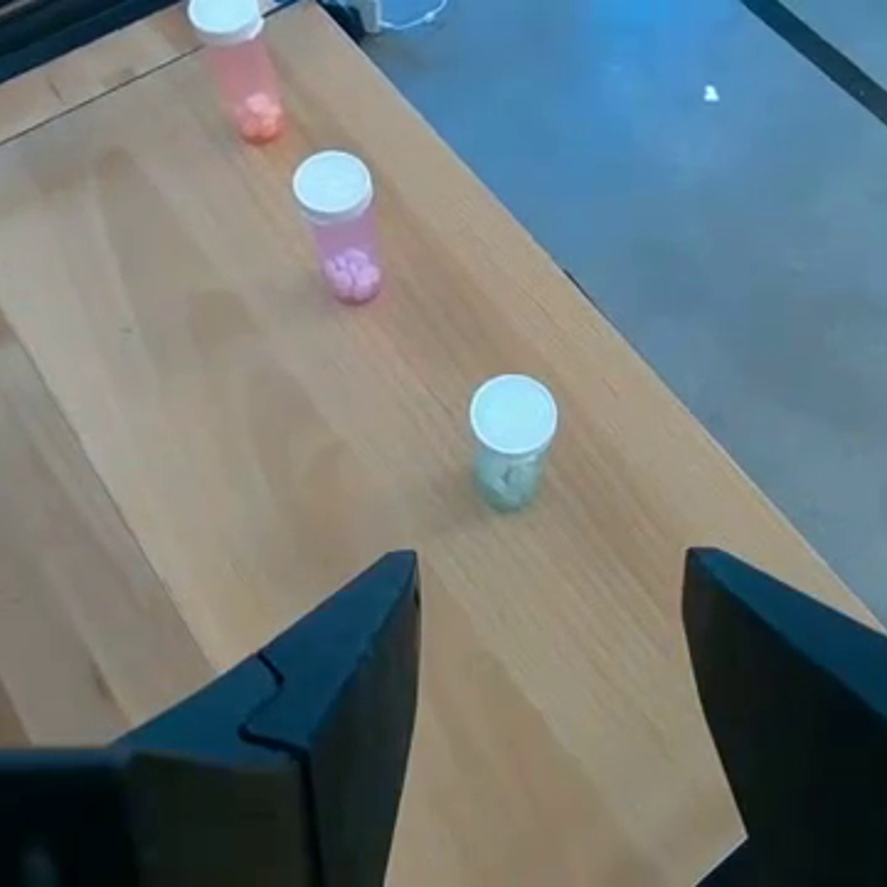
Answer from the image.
- How far must you still advance to be level with the pink bottle near (333, 186)? Use a full sentence.
- Moving straight along its axis, the tool tip reaches the level of the pink bottle near (333, 186) after 19.0 centimetres.
- Find the left/right offset of the pink bottle near (333, 186) relative to the tips of the gripper. Use a full sentence.
- The horizontal offset in the image from the tool tip to the pink bottle near (333, 186) is 6.4 centimetres left.
- Would you say the end effector should go up or down, in its camera view, to point directly at the pink bottle near (333, 186)? Use a full sentence.
- To point straight at the pink bottle near (333, 186), the robot's hand shifts in its camera picture up.
